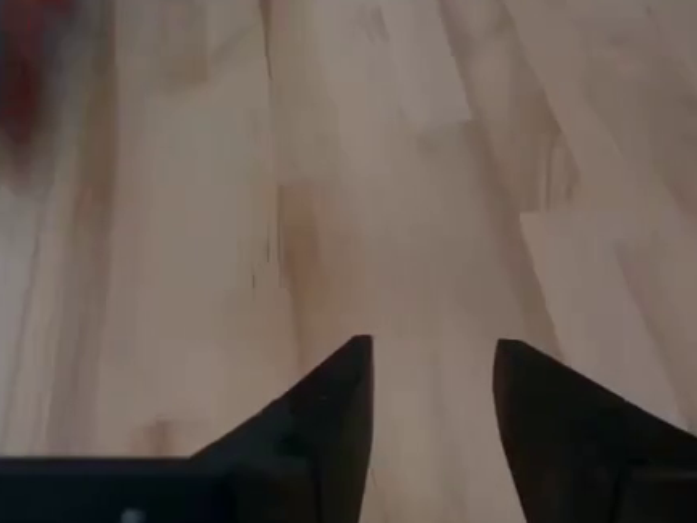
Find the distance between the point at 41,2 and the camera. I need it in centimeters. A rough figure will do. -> The range from the camera to the point at 41,2 is 47cm.
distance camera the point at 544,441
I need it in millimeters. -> The distance between the lens and the point at 544,441 is 77mm.
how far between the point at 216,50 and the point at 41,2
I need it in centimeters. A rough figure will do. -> The distance of the point at 216,50 from the point at 41,2 is about 18cm.
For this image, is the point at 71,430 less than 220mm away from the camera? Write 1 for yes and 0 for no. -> 0
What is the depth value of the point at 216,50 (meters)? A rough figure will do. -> The distance between the lens and the point at 216,50 is 0.41m.
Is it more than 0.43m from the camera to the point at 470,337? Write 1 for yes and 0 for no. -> 0
